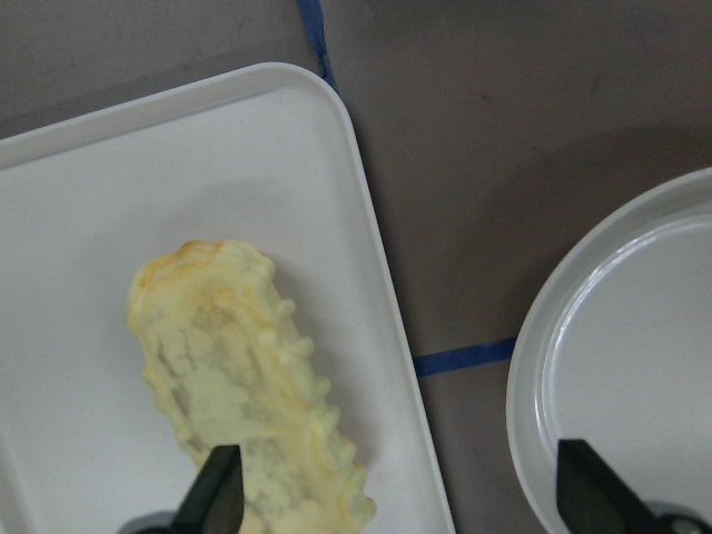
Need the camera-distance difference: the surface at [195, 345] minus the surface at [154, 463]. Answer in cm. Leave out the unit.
-5.1
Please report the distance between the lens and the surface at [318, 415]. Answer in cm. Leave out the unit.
21.0
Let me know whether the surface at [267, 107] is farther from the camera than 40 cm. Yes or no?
No.
